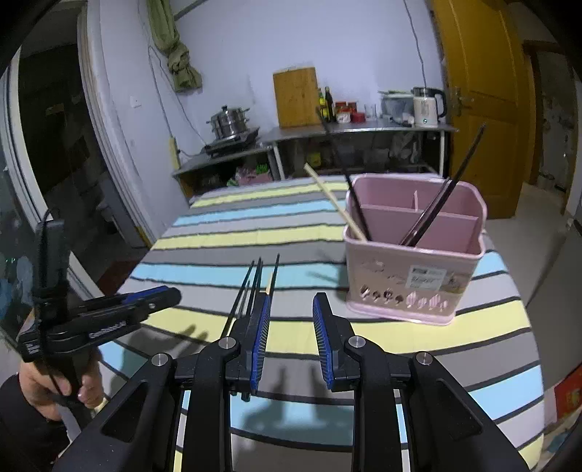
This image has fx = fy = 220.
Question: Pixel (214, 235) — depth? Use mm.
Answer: 488mm

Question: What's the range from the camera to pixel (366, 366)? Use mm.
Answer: 65mm

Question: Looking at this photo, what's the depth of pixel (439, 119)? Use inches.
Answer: 39.3in

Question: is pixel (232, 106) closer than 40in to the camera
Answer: no

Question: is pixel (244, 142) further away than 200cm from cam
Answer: no

